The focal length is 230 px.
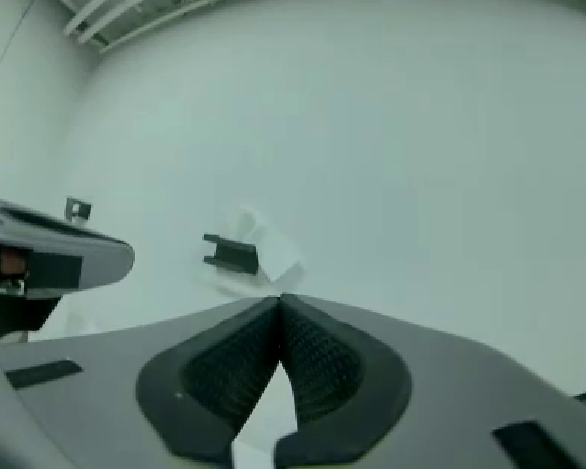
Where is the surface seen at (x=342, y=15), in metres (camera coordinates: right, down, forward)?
(0.244, -0.973, 0.720)

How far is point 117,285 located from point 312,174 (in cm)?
102.3

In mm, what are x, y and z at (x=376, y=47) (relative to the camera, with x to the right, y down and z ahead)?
(347, -718, 672)

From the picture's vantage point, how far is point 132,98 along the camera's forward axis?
1058 millimetres

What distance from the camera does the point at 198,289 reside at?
80.1 centimetres

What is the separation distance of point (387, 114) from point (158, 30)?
182.5 centimetres

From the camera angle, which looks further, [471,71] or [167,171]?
[167,171]

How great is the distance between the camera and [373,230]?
65.5 cm

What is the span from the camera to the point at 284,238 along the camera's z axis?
0.729 m

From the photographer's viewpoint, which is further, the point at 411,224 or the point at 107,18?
the point at 107,18

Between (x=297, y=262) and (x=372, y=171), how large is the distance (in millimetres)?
366

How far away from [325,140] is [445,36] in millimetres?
696

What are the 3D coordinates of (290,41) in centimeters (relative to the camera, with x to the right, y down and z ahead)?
(-0.5, -85.5, 78.1)

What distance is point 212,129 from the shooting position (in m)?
0.844

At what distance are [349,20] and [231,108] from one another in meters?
0.679

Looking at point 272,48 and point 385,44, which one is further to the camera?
point 272,48

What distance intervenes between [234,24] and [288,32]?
0.388 metres

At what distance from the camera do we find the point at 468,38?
0.566 m

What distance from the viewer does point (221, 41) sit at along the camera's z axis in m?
0.900

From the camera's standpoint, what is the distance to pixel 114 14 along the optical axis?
898 mm

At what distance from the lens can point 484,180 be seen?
0.565 meters
